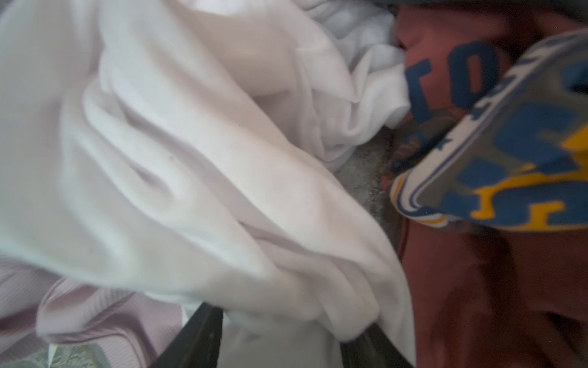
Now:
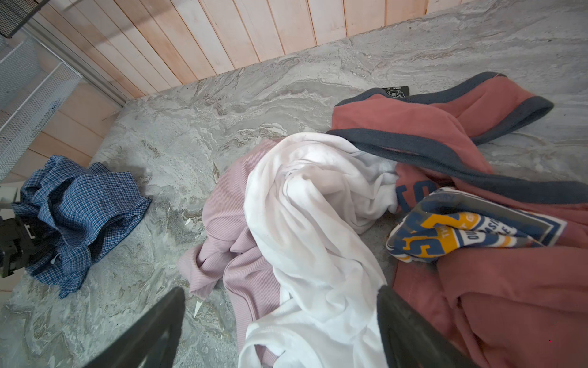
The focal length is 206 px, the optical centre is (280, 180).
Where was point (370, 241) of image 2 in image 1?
[348, 186]
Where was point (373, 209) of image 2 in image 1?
[360, 124]
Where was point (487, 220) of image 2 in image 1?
out of view
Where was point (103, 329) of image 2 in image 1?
out of view
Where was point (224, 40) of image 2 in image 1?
out of view
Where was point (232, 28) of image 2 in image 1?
out of view
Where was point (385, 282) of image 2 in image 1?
[408, 288]
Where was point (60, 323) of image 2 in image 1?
out of view
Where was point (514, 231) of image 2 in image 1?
out of view
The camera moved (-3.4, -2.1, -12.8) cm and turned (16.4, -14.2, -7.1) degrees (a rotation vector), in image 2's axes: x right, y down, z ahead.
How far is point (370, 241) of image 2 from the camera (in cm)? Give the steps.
In image 1: (348, 186)
Lens distortion: small
With the camera's turn undone = (348, 186) rotated by (-16.4, 14.2, 7.1) degrees = (412, 266)
Parallax in x = 412 − 370 = 42 px
Pixels from centre = 412 − 280 = 132 px
Depth = (focal length × move right − pixels from centre × move ahead) / parallax = (206 × (-3.4) − 132 × (-12.8)) / 42 = (-700.4 − (-1689.6)) / 42 = 989.2 / 42 = 23.6 cm
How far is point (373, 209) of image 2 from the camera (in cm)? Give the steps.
In image 1: (360, 124)
Lens distortion: small
With the camera's turn undone = (360, 124) rotated by (-16.4, 14.2, 7.1) degrees = (426, 196)
Parallax in x = 426 − 373 = 53 px
Pixels from centre = 426 − 280 = 146 px
Depth = (focal length × move right − pixels from centre × move ahead) / parallax = (206 × (-3.4) − 146 × (-12.8)) / 53 = (-700.4 − (-1868.8)) / 53 = 1168.4 / 53 = 22.0 cm
